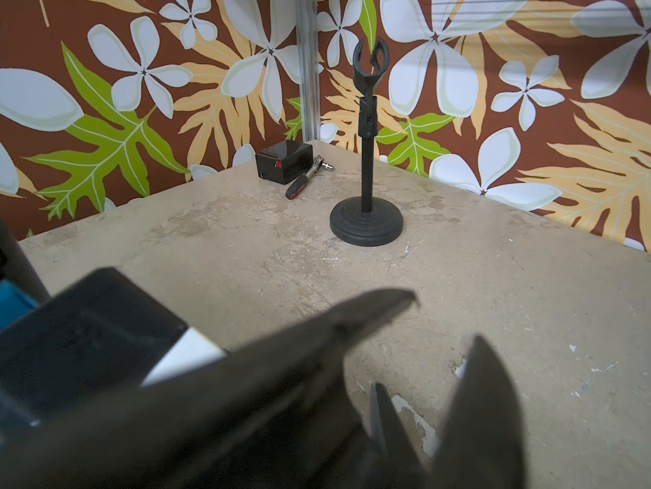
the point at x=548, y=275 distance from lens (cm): 33
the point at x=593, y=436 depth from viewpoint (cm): 20
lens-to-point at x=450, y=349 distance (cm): 26
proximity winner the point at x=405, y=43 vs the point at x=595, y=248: point at x=595, y=248
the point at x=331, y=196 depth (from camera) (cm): 50
